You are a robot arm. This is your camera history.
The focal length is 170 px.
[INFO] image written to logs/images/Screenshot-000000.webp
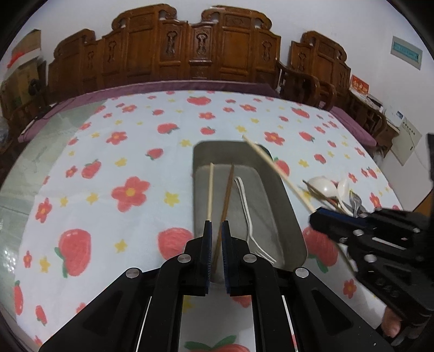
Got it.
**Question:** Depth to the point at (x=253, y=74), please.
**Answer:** about 107.2 cm

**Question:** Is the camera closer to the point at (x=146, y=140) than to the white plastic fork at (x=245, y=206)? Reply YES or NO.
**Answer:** NO

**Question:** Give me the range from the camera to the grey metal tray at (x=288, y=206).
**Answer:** about 19.9 cm

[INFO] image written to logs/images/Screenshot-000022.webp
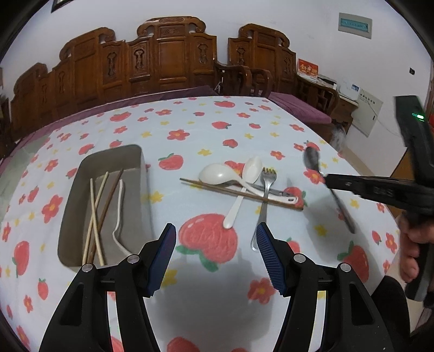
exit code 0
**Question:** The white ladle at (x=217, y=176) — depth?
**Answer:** about 27.1 cm

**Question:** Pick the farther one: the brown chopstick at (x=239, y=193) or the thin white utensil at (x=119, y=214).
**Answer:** the brown chopstick

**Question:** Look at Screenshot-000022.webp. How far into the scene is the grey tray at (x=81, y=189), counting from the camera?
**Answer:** about 21.0 cm

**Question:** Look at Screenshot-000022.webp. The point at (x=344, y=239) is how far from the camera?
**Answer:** about 21.3 cm

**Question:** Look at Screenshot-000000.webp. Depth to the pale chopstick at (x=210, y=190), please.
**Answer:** about 25.9 cm

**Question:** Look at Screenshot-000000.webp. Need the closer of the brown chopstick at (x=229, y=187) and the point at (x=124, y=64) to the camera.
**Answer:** the brown chopstick at (x=229, y=187)

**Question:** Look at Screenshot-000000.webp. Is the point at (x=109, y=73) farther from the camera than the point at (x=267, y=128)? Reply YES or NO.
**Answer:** YES

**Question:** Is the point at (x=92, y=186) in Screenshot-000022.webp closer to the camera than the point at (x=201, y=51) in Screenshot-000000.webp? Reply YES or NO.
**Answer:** YES

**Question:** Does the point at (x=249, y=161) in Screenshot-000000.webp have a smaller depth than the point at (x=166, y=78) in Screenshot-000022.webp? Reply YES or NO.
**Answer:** YES

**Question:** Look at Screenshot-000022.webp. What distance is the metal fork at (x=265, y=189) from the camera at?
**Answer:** about 27.7 cm

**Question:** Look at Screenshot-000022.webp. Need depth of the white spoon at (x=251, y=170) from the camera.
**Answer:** about 29.6 cm

